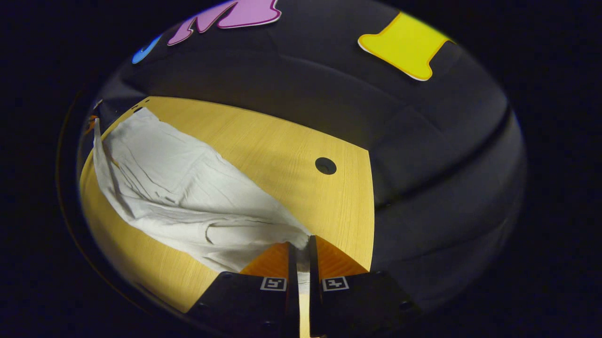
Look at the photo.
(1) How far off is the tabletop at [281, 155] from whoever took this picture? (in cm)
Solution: Its depth is about 32.6 cm.
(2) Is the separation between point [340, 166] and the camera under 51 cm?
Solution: yes
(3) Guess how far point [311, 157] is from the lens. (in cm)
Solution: Looks like 34.9 cm.
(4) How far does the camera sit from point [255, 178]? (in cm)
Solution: 26.8 cm, roughly.
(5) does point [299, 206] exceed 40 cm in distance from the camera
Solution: no
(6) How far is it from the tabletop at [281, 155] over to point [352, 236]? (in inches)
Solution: I'd say 9.5 in.
